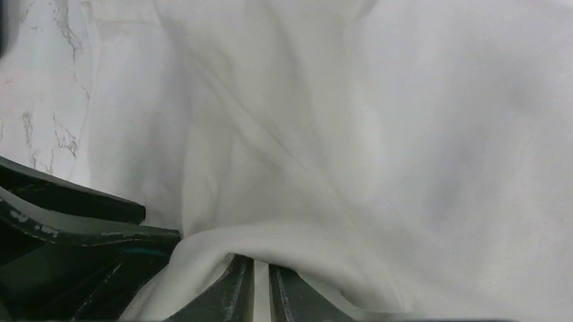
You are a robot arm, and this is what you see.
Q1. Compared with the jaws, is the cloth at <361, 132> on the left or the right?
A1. Right.

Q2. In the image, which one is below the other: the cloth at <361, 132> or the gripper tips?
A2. The gripper tips.

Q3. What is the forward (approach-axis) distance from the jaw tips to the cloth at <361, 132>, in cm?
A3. Around 2.1 centimeters.

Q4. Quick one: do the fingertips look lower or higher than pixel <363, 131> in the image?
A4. Lower.

